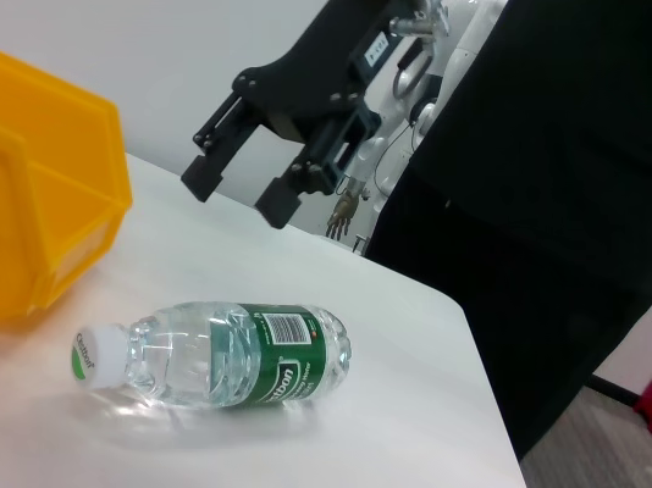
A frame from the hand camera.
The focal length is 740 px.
- If a gripper meant to grasp the rightmost of the green label at (292, 342) or the bottle at (194, 354) in the image slipped onto the other one, which did it end up grasping?
= the bottle
- If I put my fingers on the right side of the green label at (292, 342), from the camera's view, are they between the green label at (292, 342) and the bottle at (194, 354)?
= no
